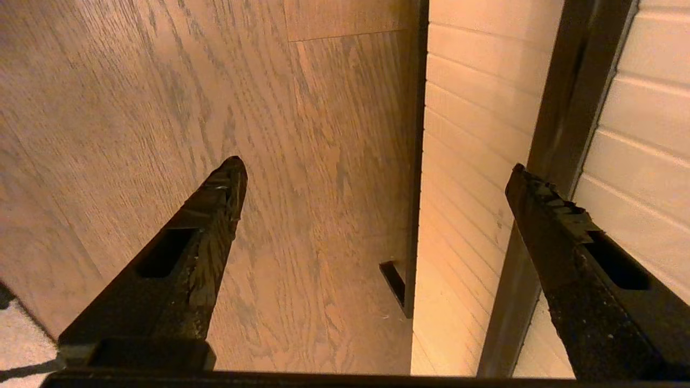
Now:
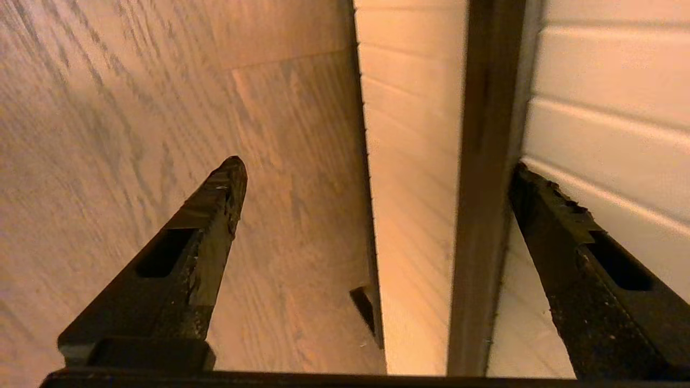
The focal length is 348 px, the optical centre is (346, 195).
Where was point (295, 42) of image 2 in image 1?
[358, 19]
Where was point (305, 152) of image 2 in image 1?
[355, 126]
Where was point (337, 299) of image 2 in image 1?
[367, 270]
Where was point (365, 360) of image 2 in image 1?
[386, 332]
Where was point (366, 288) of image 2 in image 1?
[396, 262]
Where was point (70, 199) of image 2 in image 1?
[143, 152]
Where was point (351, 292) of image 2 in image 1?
[381, 265]
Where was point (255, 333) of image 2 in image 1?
[289, 294]
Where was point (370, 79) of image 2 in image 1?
[436, 58]
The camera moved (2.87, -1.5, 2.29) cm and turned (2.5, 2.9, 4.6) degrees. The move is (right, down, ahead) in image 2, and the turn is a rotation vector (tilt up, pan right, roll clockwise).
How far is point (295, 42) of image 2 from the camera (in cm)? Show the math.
In image 1: (358, 19)
Lens distortion: small
With the camera's turn undone = (358, 19) rotated by (-2.5, -2.9, -4.6) degrees = (327, 38)
Shift in x = 327 − 295 = 32 px
Pixels from centre = 327 − 346 = -19 px
Depth = (focal length × move right − pixels from centre × move ahead) ÷ shift = (348 × 2.87 − (-19) × 2.29) ÷ 32 = (998.76 − (-43.51)) ÷ 32 = 1042.27 ÷ 32 = 32.6 cm
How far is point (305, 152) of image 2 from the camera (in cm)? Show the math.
In image 1: (355, 126)
Lens distortion: small
With the camera's turn undone = (355, 126) rotated by (-2.5, -2.9, -4.6) degrees = (332, 142)
Shift in x = 332 − 305 = 27 px
Pixels from centre = 332 − 346 = -14 px
Depth = (focal length × move right − pixels from centre × move ahead) ÷ shift = (348 × 2.87 − (-14) × 2.29) ÷ 27 = (998.76 − (-32.06)) ÷ 27 = 1030.82 ÷ 27 = 38.2 cm
